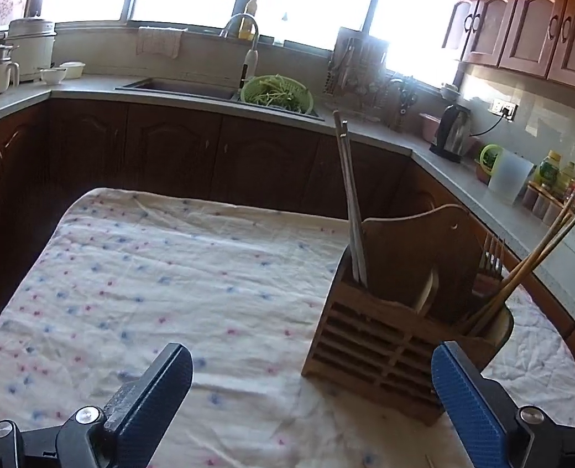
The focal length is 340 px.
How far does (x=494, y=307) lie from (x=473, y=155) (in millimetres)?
1587

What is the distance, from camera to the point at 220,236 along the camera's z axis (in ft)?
1.570

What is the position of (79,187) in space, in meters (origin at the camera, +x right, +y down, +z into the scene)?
(-0.848, -0.198, 1.197)

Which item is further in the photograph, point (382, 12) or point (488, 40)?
point (382, 12)

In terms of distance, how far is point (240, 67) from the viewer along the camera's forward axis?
1.514 metres

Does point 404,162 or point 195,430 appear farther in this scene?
point 404,162

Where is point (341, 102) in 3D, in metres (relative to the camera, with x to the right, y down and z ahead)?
(0.244, -0.613, 1.499)

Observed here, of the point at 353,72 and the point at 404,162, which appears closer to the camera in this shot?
the point at 404,162

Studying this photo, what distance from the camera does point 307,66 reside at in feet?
5.051

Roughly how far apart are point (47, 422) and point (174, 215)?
345mm

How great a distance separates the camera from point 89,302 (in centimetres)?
31.3

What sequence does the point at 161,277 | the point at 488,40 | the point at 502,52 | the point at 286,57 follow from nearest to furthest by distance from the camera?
the point at 161,277 < the point at 502,52 < the point at 488,40 < the point at 286,57

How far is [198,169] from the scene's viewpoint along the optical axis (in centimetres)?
122.4

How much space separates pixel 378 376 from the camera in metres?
0.272

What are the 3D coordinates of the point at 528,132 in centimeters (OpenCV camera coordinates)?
(107.7, -48.0, 121.2)

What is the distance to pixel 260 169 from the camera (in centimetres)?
124.4

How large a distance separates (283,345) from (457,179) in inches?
36.13

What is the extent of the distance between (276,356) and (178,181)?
1.056 m

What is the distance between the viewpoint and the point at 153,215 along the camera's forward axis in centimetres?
47.7

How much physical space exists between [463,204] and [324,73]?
1.028 metres

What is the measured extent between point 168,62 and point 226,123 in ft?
2.234

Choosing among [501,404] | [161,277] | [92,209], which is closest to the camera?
[501,404]

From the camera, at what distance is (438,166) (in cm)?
107.7
